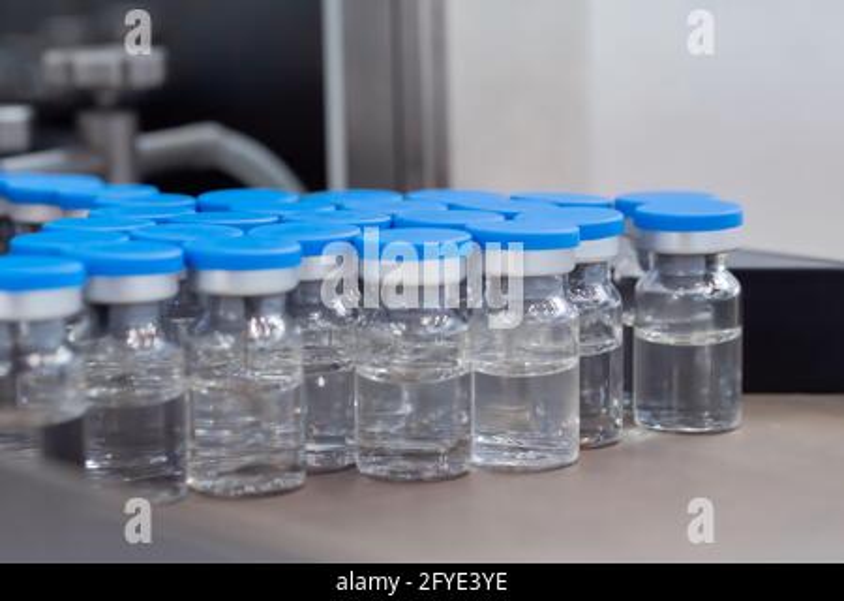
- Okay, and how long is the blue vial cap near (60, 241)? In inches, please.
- 0.7 in.
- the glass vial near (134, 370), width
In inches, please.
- 0.6 in.
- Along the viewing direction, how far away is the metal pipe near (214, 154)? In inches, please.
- 21.8 in.
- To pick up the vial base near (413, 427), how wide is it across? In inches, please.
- 0.7 in.
